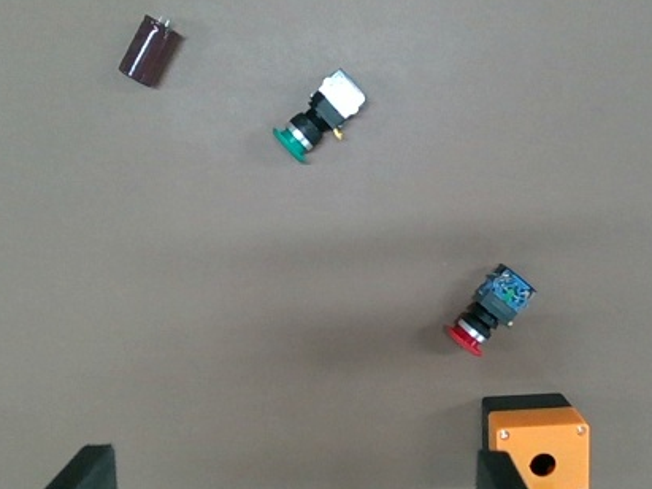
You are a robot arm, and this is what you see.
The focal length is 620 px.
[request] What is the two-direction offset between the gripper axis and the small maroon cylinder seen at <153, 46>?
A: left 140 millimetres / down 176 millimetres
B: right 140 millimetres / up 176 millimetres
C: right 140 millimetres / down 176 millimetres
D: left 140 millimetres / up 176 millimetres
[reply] D
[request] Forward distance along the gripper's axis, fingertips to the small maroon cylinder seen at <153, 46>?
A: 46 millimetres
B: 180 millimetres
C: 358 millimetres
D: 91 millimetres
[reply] C
